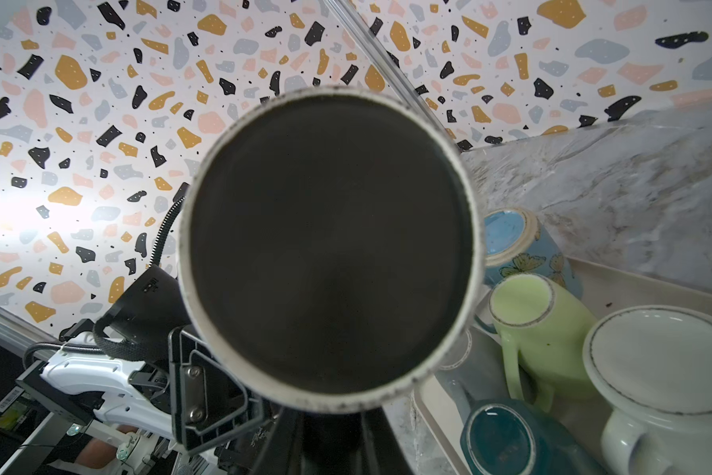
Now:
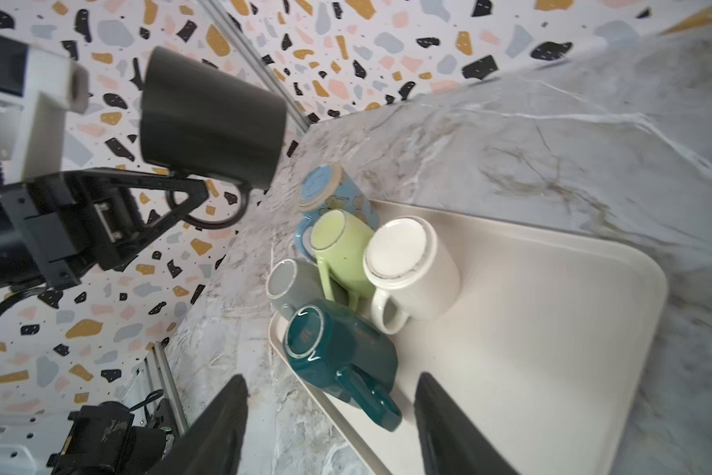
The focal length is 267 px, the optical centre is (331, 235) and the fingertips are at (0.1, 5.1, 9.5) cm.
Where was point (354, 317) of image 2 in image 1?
[577, 446]
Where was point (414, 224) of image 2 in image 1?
[702, 326]
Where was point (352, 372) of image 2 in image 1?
out of view
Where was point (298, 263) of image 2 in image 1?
[472, 332]
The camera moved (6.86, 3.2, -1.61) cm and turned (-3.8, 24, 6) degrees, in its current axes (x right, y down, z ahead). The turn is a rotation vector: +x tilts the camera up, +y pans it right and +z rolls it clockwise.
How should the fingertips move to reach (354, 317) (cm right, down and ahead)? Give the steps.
Match in image 1: (577, 446)
Lens distortion: small
Without the rotation = (577, 446) rotated by (3.8, -24, -6) degrees = (429, 361)
Shift in x = 429 − 354 = 75 px
Pixels from centre = 429 − 331 = 98 px
Depth = (focal length × move right − pixels from centre × move ahead) / shift = (267 × 6.86 − 98 × (-1.61)) / 75 = (1831.62 − (-157.78)) / 75 = 1989.4 / 75 = 26.5 cm
Right of the camera ≈ 2.3 cm
Down from the camera ≈ 7.5 cm
Offset = (right, down, depth) − fingertips = (2.3, 7.5, 26.5) − (0.1, 5.1, 9.5) = (2.2, 2.4, 17.0) cm
Is that point where the fingertips would close? no
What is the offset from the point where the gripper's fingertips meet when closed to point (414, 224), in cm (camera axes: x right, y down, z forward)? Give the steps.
Match in image 1: (702, 326)
Lens distortion: small
Without the rotation = (702, 326) rotated by (3.8, -24, -6) degrees = (488, 259)
Shift in x = 488 − 414 = 74 px
Pixels from centre = 488 − 331 = 157 px
Depth = (focal length × move right − pixels from centre × move ahead) / shift = (267 × 6.86 − 157 × (-1.61)) / 74 = (1831.62 − (-252.77)) / 74 = 2084.39 / 74 = 28.2 cm
Right of the camera = (x − centre x) × depth / focal length = (414 − 331) × 28.2 / 267 = 8.8 cm
Down from the camera = (y − centre y) × depth / focal length = (224 − 235) × 28.2 / 267 = -1.2 cm
Offset = (right, down, depth) − fingertips = (8.8, -1.2, 28.2) − (0.1, 5.1, 9.5) = (8.7, -6.3, 18.7) cm
Is that point where the fingertips would close? no
